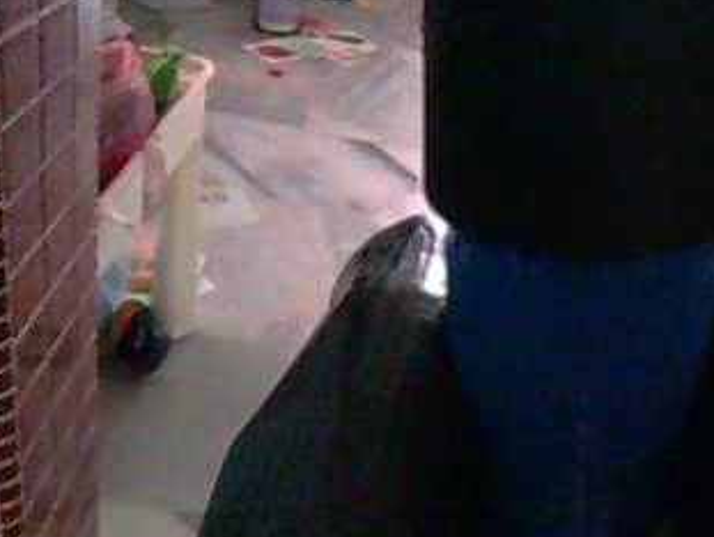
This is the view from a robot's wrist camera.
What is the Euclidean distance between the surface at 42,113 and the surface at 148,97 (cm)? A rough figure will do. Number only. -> 37
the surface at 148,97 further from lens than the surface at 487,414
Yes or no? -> yes
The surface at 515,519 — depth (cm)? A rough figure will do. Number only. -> 7
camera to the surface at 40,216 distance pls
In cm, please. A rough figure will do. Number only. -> 58
